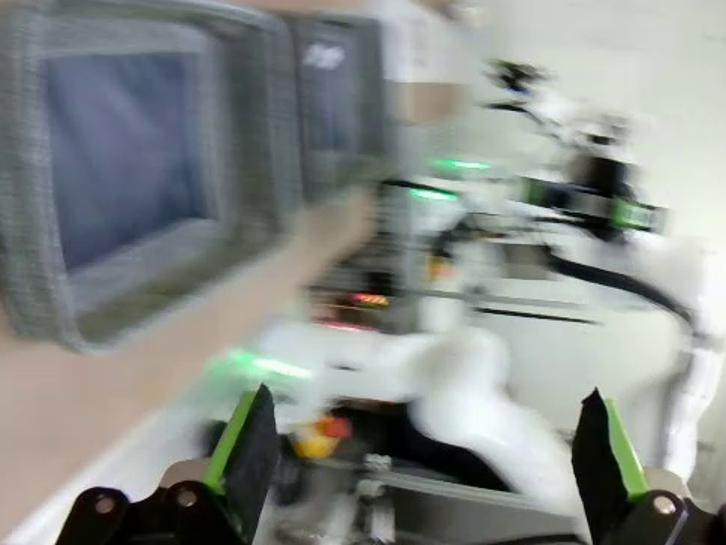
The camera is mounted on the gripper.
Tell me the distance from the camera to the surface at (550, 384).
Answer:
351.3 cm
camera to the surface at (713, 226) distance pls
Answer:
289.3 cm
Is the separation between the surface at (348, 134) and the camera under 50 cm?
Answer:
no
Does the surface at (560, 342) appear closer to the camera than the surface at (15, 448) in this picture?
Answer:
no
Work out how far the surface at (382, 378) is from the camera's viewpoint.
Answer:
84.2 cm
